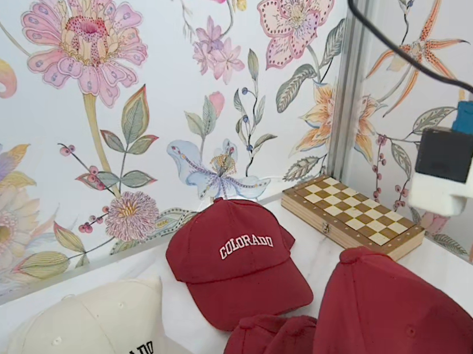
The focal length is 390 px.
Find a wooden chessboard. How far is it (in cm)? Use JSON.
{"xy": [331, 206], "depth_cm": 70.1}
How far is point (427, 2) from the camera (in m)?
0.651
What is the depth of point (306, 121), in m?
0.810
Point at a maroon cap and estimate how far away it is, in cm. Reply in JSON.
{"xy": [227, 254], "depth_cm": 53.4}
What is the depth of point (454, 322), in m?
0.254
